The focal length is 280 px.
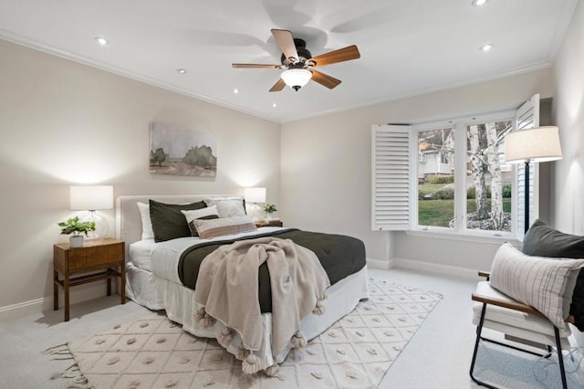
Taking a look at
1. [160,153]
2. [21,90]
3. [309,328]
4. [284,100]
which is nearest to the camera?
[309,328]

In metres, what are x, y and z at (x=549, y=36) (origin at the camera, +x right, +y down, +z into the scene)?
(2.44, -1.50, 2.63)

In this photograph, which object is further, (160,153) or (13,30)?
(160,153)

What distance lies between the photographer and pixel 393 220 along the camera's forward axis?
436 cm

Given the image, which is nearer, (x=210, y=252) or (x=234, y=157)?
(x=210, y=252)

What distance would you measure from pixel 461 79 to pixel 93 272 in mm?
5133

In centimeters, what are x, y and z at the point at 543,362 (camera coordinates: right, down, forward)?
(185, 123, 204)

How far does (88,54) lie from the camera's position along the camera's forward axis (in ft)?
9.94

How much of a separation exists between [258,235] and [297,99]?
2350mm

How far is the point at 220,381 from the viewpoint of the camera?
1820 millimetres

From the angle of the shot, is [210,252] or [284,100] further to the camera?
[284,100]

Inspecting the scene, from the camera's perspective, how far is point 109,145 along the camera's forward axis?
337 cm

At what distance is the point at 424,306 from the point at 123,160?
395cm

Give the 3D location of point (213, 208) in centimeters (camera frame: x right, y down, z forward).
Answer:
(-105, 19, 370)

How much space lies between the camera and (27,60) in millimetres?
2775

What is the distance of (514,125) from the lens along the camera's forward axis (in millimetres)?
3676

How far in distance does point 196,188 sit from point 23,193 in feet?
6.40

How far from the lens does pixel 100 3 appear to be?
86.9 inches

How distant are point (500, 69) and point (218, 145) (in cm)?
400

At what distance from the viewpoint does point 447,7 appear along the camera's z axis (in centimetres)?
223

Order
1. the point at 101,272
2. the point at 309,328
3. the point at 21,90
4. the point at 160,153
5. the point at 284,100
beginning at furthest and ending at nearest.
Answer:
1. the point at 284,100
2. the point at 160,153
3. the point at 101,272
4. the point at 21,90
5. the point at 309,328

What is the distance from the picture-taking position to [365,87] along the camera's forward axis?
3896mm

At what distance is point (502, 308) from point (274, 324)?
4.90ft
